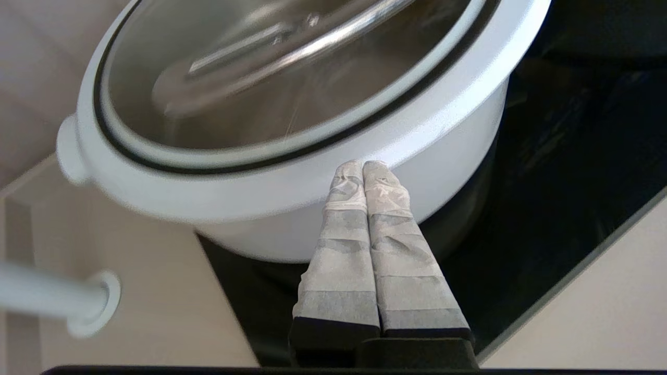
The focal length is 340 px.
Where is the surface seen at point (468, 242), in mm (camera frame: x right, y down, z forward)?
(95, 36, 241)

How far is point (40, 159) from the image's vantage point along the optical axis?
16.56 inches

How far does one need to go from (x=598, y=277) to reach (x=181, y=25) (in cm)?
38.9

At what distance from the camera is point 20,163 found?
0.41 metres

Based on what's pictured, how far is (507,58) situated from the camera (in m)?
0.15

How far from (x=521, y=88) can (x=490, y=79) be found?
0.18 meters

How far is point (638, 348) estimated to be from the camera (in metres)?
0.19

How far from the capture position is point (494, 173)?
26.2cm

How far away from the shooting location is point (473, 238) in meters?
0.24

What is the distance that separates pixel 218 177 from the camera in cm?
16.3

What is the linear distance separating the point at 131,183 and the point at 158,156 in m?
0.02

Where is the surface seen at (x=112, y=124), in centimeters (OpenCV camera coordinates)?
(-14.5, -4.4, 21.9)

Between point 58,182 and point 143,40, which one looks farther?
point 58,182

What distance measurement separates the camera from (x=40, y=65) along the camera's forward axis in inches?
14.28

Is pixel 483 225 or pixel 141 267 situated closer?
pixel 483 225

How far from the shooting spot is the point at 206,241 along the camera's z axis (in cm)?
30.3

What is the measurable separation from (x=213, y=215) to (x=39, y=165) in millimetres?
394

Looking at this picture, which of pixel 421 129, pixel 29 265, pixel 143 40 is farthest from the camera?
pixel 29 265

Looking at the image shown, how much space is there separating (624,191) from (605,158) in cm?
2.8

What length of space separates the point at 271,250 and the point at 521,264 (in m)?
0.17

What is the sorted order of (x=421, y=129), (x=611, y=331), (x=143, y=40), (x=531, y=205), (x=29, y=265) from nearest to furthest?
(x=421, y=129) → (x=611, y=331) → (x=531, y=205) → (x=143, y=40) → (x=29, y=265)

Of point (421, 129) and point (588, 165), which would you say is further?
point (588, 165)

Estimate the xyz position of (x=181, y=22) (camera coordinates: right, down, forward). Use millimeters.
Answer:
(-145, -160, 319)
